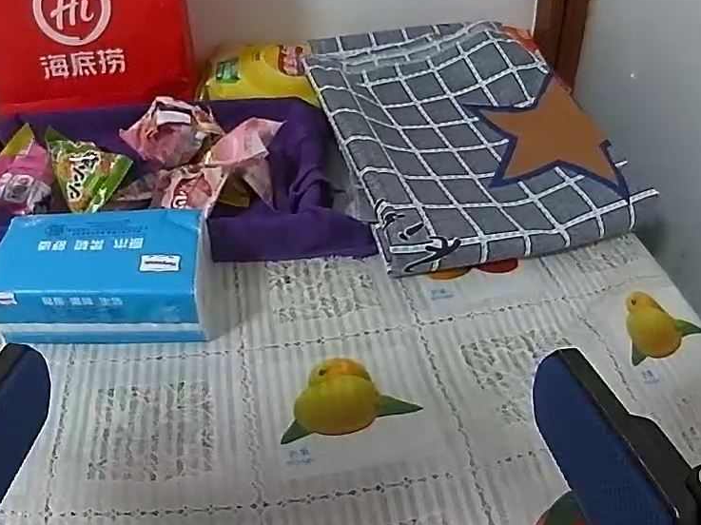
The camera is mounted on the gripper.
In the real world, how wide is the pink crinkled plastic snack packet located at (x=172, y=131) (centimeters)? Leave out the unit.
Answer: 6.9
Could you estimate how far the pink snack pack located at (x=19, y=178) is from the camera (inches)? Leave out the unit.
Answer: 18.0
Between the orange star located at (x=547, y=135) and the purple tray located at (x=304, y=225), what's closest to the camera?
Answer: purple tray
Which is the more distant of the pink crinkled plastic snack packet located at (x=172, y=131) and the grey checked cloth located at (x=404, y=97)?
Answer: grey checked cloth
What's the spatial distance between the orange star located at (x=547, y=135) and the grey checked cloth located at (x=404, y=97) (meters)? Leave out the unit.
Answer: 0.156
